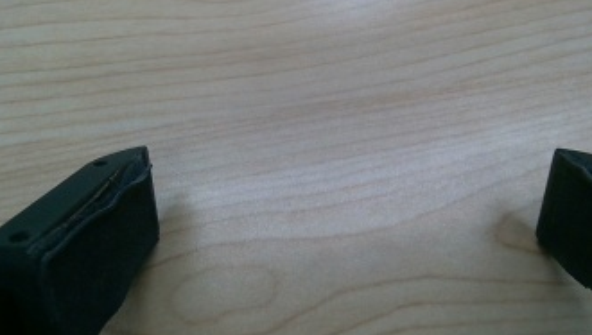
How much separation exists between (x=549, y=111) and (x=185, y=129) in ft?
0.353

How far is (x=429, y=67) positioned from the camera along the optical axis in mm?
120

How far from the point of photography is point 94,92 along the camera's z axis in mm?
120

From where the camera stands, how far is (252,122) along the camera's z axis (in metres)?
0.114

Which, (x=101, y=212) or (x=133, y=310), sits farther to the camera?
(x=133, y=310)

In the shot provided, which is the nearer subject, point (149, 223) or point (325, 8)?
point (149, 223)

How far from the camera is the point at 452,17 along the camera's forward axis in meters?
0.127

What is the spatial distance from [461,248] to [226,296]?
0.060 m

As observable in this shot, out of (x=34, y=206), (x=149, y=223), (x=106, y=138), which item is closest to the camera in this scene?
(x=34, y=206)

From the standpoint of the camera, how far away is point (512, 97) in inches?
4.51

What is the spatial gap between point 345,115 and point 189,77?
5.0 cm

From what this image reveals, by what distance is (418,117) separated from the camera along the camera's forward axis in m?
0.113

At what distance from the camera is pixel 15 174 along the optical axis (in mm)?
111

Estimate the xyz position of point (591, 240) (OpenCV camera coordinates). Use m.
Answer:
(0.056, 0.014, 0.072)

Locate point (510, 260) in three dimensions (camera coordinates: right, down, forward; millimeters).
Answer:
(54, 23, 96)

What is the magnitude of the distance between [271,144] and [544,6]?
105mm

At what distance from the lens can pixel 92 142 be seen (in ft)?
0.373

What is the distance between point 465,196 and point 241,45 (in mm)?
82

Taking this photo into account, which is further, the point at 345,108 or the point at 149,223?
the point at 345,108

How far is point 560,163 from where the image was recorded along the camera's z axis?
0.076 metres

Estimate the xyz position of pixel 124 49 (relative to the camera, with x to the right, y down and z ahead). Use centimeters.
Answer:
(-5.6, -3.8, 12.6)

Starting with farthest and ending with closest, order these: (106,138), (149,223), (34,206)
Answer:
(106,138) → (149,223) → (34,206)

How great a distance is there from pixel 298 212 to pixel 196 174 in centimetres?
3.0
